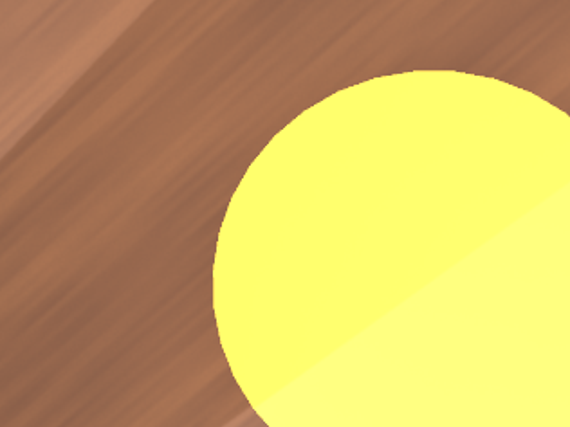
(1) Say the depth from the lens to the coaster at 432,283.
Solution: 0.200 meters
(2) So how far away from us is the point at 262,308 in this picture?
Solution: 0.206 meters
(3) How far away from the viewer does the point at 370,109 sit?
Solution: 0.196 meters
